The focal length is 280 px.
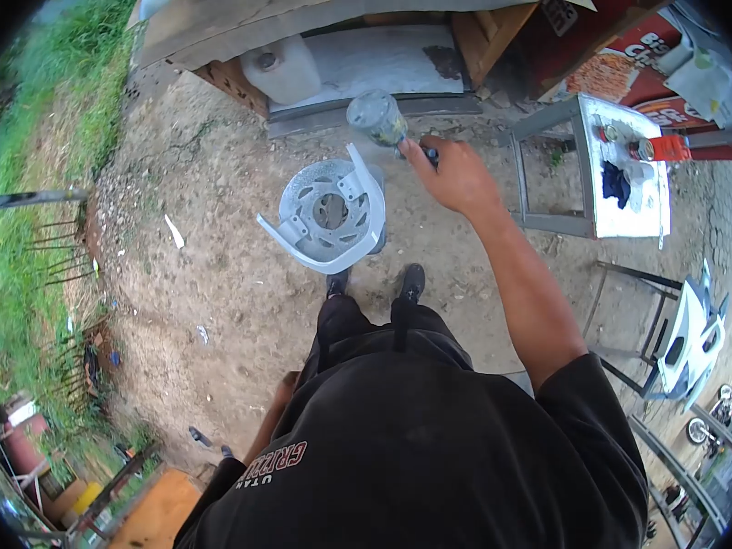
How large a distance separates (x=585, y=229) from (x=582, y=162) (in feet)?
0.73

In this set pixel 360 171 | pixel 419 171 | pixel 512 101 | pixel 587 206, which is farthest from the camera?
pixel 512 101

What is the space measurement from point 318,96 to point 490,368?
1.75 meters

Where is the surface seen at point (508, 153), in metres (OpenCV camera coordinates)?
(0.754, -0.651, 1.259)

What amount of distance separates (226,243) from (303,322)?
0.65 m

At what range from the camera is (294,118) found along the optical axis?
45.96 inches

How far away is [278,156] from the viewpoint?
136.4cm

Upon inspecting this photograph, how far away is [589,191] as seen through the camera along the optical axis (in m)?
0.64

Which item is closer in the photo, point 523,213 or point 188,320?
point 523,213

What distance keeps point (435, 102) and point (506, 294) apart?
112.0 centimetres

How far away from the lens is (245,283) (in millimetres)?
1555

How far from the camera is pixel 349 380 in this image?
1.174 ft

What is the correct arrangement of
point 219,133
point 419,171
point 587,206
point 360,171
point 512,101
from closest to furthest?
point 419,171
point 360,171
point 587,206
point 512,101
point 219,133

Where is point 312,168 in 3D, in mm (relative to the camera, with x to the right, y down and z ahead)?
(-122, -245, 607)

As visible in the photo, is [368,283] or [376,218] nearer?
[376,218]

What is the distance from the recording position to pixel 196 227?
1499 mm

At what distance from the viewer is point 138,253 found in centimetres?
155.9

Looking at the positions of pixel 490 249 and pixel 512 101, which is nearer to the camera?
pixel 490 249

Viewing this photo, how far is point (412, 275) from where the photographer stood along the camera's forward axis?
4.633 ft

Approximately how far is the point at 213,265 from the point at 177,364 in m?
0.91

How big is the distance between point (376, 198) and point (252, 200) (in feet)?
3.56

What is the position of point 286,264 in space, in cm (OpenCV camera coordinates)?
(-43.1, -5.6, 148.9)

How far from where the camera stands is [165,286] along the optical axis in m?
1.63
